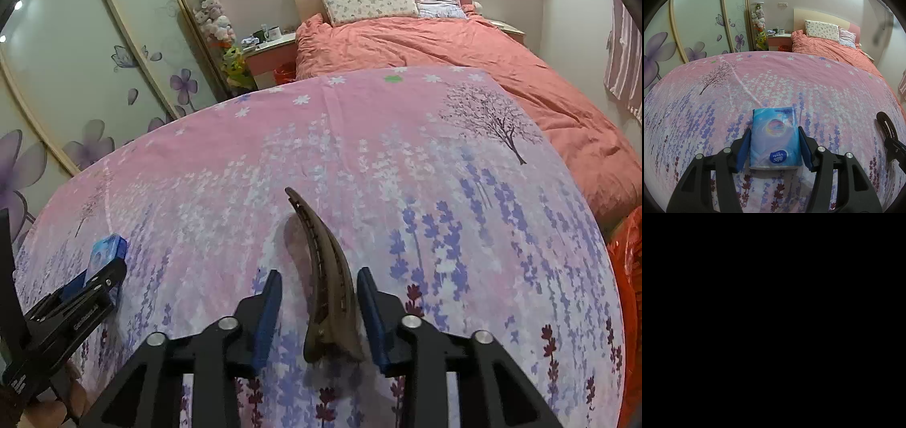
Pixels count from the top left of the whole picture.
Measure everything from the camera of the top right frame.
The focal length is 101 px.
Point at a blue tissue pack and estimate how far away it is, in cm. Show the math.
Location: (775, 137)
Opposite edges: (750, 139), (799, 138)
Span in the image = √((799 − 750)² + (139 − 138)²) = 49 px
Physical span ≈ 5.1 cm
Distance = focal length × physical span ÷ span in the image = 101 × 5.1 ÷ 49 = 10.5 cm
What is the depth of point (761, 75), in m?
0.208
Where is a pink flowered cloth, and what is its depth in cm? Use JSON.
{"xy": [775, 78], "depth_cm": 19.8}
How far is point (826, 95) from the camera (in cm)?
16.8
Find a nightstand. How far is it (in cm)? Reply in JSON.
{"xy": [778, 39], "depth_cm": 150.7}
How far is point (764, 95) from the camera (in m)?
0.170
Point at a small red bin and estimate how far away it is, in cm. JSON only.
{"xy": [784, 48], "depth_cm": 160.8}
